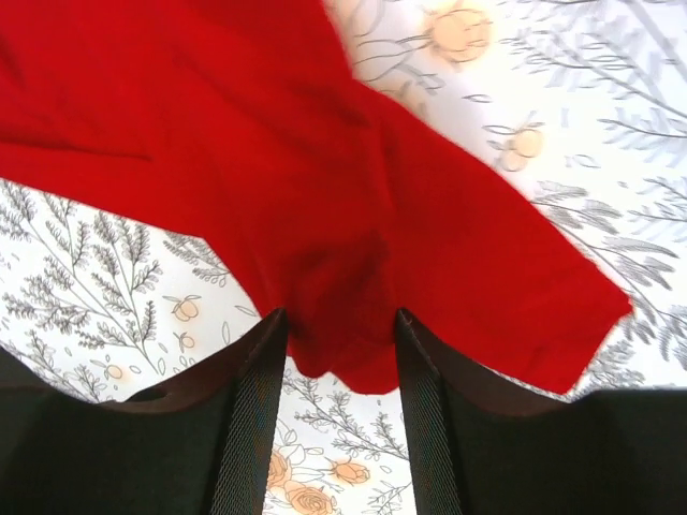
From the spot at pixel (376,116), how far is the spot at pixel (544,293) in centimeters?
9.2 cm
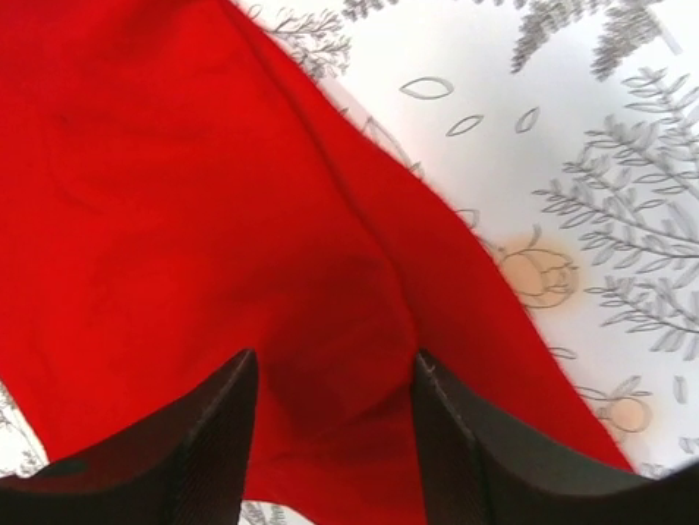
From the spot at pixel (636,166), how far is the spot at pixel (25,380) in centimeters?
20.5 cm
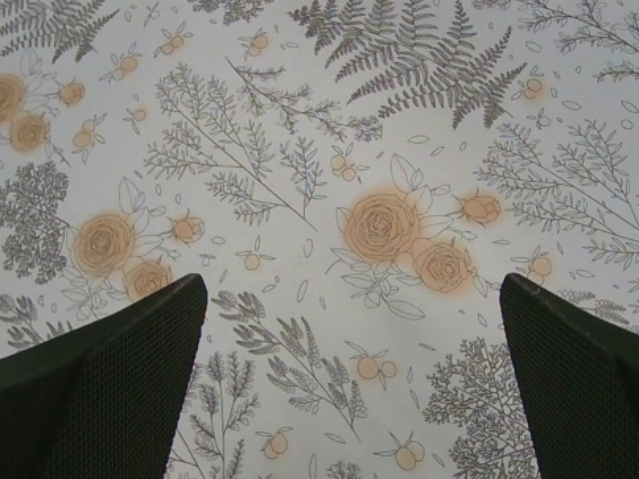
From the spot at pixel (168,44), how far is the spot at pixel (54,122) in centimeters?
9.3 cm
